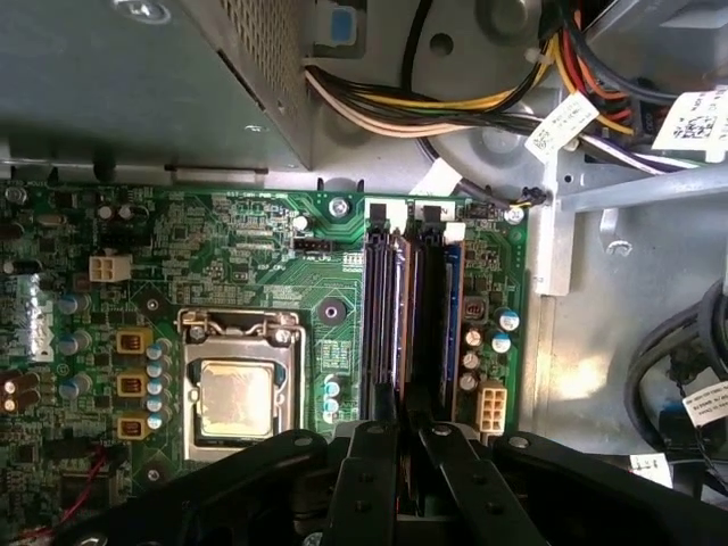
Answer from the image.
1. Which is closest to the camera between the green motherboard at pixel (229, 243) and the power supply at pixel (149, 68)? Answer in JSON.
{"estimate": "power supply"}
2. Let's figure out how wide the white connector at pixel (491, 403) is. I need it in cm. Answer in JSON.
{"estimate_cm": 1.2}
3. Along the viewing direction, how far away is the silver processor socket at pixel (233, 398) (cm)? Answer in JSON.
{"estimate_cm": 18.7}
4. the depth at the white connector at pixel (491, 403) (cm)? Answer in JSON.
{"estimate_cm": 18.1}
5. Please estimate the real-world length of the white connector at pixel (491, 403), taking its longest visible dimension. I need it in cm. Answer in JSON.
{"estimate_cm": 2.2}
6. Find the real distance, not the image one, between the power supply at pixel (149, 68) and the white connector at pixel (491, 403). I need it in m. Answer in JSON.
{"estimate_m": 0.162}
